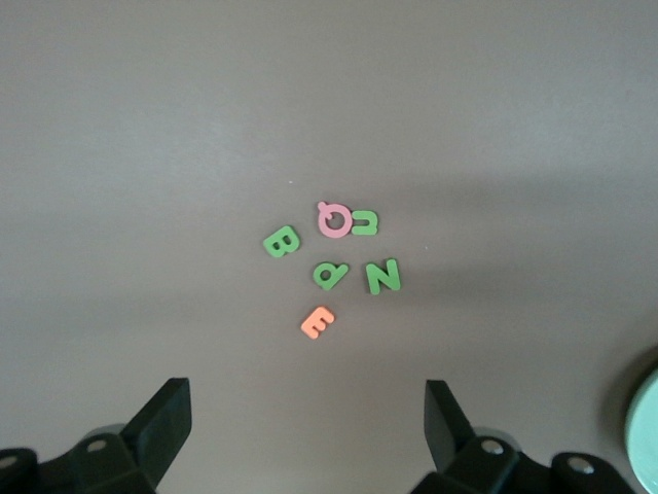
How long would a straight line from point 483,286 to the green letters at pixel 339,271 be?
5.8in
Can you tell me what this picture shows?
A few colourful letter shapes lie scattered on a plain grey surface, with two dark gripper fingers at the bottom and part of a pale teal round object at the right edge.
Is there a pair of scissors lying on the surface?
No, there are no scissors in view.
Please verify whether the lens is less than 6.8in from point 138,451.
Yep
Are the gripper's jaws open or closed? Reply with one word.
Open
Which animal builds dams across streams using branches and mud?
The beaver
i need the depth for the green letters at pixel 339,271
15.4in
